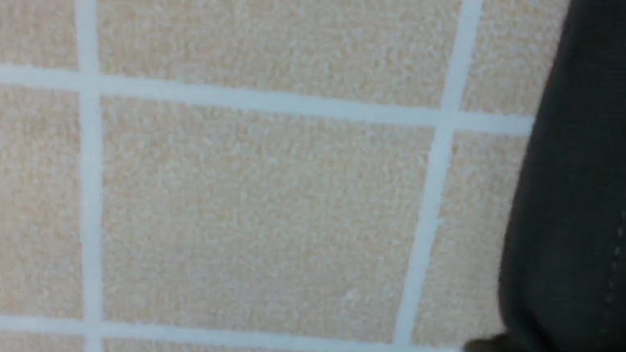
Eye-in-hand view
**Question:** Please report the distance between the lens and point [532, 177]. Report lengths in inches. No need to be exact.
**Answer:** about 4 inches

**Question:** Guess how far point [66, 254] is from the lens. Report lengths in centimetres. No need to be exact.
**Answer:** about 11 centimetres

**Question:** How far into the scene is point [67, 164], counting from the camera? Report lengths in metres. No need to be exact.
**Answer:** about 0.10 metres

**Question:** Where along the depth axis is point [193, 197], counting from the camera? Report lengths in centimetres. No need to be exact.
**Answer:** about 10 centimetres

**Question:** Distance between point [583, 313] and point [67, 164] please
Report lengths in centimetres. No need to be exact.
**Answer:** about 7 centimetres

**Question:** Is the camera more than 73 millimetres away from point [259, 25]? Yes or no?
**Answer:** yes

